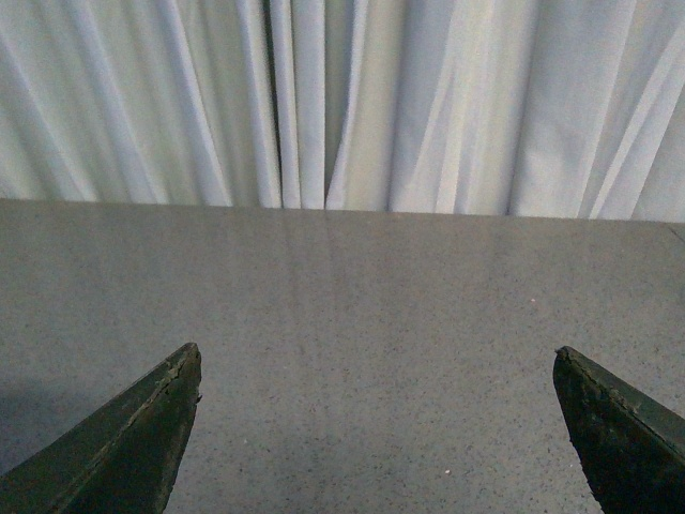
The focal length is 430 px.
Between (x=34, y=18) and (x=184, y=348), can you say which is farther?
(x=34, y=18)

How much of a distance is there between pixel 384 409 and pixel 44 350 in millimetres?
351

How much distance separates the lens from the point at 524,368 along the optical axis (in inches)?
15.46

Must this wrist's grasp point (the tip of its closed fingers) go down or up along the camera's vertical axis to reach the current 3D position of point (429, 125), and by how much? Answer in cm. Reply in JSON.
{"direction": "up", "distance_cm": 20.5}

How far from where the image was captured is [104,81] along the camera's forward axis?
623 millimetres

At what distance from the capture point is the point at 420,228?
0.628m

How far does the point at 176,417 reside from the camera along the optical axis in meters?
0.086

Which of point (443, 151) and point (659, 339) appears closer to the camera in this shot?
point (659, 339)

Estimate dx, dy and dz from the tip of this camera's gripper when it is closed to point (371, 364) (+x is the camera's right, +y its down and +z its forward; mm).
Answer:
(20, 74, 303)

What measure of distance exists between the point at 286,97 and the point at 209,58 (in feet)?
0.433

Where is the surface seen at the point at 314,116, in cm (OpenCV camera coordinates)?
(-4.0, -20.3, 59.3)

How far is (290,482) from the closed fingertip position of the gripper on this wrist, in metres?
0.253

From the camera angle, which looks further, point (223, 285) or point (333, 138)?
point (333, 138)

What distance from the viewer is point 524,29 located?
0.524 meters

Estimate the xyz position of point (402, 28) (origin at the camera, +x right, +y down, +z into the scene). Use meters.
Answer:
(0.075, -0.292, 0.529)

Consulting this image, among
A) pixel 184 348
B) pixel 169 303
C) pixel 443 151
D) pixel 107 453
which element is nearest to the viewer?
pixel 107 453

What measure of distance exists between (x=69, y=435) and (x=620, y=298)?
540mm

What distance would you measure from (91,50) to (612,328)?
0.753 meters

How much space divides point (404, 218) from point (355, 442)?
1.281 ft

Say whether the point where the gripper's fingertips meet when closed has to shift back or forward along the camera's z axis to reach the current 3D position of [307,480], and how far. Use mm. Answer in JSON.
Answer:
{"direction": "forward", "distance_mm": 208}

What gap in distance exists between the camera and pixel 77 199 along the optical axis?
29.76 inches

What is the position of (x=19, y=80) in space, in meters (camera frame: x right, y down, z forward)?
(-0.486, -0.273, 0.635)

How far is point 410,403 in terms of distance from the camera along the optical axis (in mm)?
364

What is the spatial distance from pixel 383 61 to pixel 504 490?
50.4cm

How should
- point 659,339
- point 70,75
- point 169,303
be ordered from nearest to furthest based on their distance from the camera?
1. point 659,339
2. point 169,303
3. point 70,75

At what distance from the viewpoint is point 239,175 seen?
0.700m

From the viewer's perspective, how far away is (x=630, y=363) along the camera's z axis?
39.4 cm
